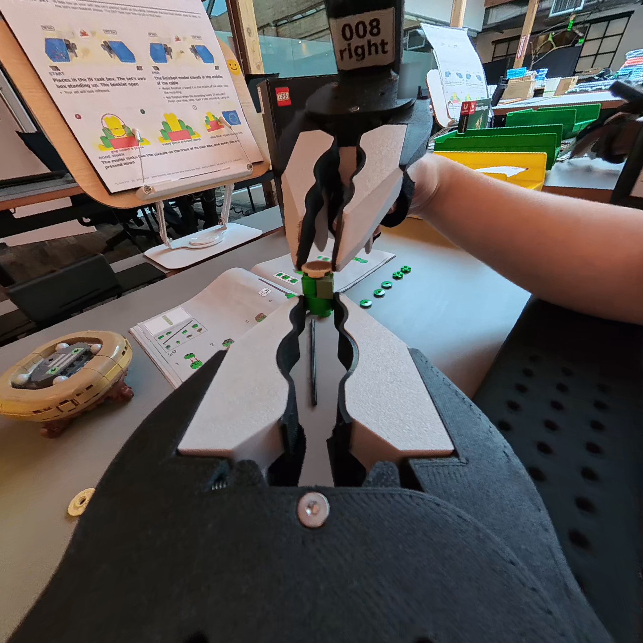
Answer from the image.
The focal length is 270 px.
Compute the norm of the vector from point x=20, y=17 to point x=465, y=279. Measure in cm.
66.6

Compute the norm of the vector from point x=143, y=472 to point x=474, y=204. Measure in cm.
29.0

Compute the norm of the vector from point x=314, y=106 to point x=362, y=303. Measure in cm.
22.7

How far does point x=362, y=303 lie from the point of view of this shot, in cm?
36.3

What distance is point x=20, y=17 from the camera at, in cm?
33.5

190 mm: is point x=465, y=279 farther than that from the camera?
yes

